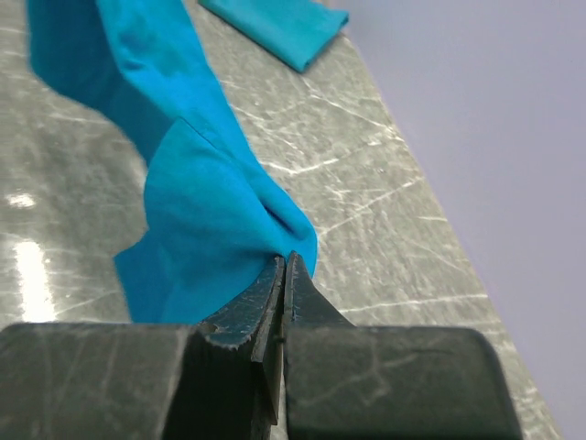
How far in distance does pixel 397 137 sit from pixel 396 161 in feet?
0.19

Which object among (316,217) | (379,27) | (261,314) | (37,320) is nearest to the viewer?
(261,314)

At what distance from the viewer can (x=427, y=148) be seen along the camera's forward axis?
678mm

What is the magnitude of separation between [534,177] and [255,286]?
549mm

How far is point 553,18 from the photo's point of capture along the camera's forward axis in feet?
1.50

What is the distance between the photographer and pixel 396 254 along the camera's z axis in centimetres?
60.1

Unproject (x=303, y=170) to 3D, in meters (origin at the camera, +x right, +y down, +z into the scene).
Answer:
(0.006, -0.079, 0.608)

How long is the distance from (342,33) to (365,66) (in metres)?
0.10

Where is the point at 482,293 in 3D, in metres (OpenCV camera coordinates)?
(0.320, 0.132, 0.627)

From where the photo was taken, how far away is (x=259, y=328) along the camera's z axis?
77mm

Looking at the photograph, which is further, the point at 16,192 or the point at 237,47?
the point at 237,47

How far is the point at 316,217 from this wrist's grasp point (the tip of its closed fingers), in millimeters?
431

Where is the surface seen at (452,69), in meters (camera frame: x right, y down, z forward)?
(0.254, -0.248, 0.595)

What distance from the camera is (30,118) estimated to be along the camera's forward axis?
49.4 centimetres

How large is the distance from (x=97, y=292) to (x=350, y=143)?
1.545ft

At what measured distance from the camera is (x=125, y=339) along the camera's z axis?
33mm

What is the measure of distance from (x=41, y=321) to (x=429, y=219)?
23.53 inches

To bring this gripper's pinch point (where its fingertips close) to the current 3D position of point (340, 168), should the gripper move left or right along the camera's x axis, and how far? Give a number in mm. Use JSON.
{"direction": "right", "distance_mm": 76}

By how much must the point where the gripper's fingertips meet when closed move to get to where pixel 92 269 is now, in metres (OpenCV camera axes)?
(-0.253, 0.044, 0.294)

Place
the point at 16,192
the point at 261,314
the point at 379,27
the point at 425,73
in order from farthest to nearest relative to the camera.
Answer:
the point at 379,27
the point at 425,73
the point at 16,192
the point at 261,314

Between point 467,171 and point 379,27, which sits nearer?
point 467,171

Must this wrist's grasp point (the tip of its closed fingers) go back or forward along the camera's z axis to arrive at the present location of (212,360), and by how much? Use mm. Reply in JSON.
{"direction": "back", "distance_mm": 106}

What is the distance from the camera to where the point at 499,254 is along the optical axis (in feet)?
1.95

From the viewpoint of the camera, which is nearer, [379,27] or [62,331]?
[62,331]

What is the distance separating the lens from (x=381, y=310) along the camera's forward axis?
550 mm

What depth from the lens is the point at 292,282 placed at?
10.9 cm

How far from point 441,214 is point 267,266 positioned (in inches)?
23.95
